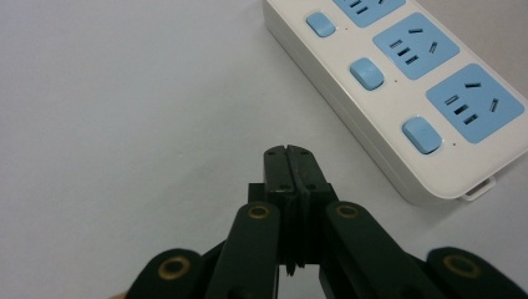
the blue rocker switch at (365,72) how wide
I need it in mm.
12 millimetres
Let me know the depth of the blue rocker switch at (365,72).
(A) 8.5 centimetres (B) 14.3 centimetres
B
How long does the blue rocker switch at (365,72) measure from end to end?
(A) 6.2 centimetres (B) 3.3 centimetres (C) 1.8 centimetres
C
